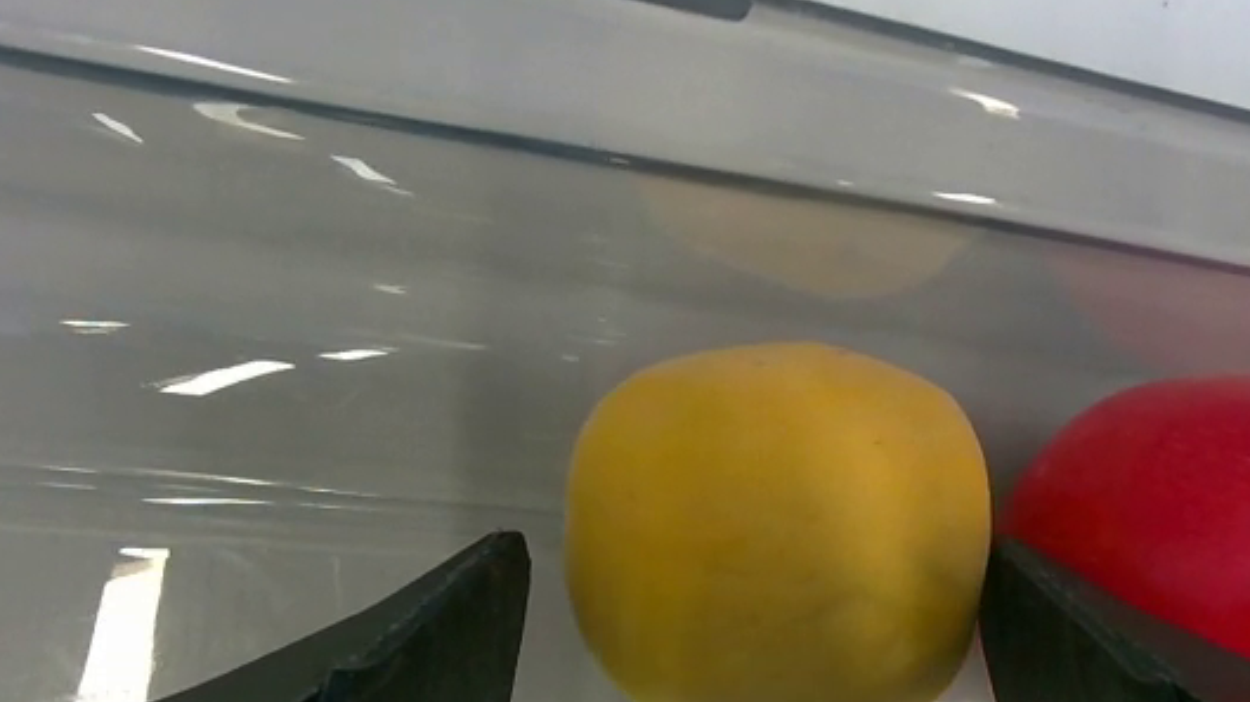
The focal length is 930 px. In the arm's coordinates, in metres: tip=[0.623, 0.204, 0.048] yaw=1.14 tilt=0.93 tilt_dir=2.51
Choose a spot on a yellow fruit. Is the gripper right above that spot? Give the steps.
Yellow fruit: at (778, 502)
Going straight down, the gripper lands at: (747, 556)
Gap right in the image ≈ -0.003 m
Gap up in the image ≈ 0.010 m
Image right, in the arm's axes = (cos(yaw), sin(yaw)) = (cos(1.14), sin(1.14)) = (0.418, 0.909)
Image up, in the arm's axes = (-sin(yaw), cos(yaw)) = (-0.909, 0.418)
Move = gap right · image right + gap up · image up = -0.003 · (0.418, 0.909) + 0.010 · (-0.909, 0.418) = (-0.010, 0.001) m
Goal = tip + move = (0.623, 0.204) + (-0.010, 0.001) = (0.613, 0.205) m
Length of the move = √((-0.010)² + 0.001²) = 0.010 m
Lined up (within 0.02 m)? 0.010 < 0.02, so yes
